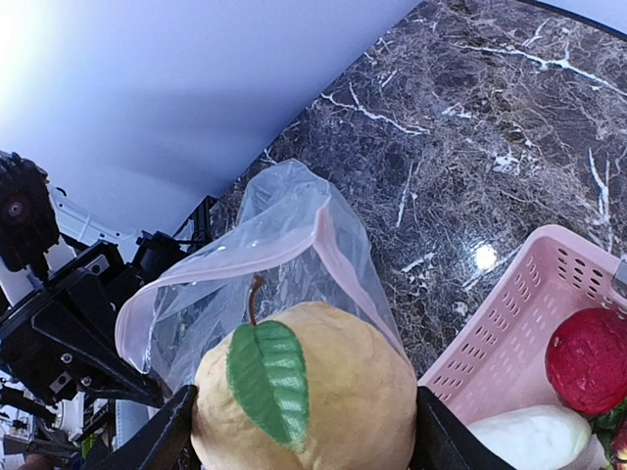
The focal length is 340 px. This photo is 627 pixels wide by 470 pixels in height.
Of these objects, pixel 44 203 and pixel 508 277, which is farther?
pixel 508 277

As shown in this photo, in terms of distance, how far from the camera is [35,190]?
0.390ft

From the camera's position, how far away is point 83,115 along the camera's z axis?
1.749 ft

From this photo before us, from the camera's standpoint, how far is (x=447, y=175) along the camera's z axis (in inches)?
13.76

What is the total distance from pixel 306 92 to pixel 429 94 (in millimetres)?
288

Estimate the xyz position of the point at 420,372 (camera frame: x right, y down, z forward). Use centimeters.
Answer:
(10.8, 12.8, 28.3)

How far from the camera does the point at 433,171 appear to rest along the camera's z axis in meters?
0.36

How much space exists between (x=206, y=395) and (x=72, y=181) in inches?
29.75

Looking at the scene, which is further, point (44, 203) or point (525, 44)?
point (525, 44)

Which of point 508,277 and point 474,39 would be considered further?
point 474,39

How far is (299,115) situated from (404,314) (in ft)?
1.50

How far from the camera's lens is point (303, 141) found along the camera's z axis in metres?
0.58

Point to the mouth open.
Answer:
(235,264)

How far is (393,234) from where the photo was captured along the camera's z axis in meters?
0.37

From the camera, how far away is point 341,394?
0.07m

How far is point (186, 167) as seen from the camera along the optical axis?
68.6cm

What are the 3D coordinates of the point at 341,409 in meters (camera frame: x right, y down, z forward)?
(0.008, 0.038, 0.067)

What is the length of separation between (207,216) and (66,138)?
1.186ft
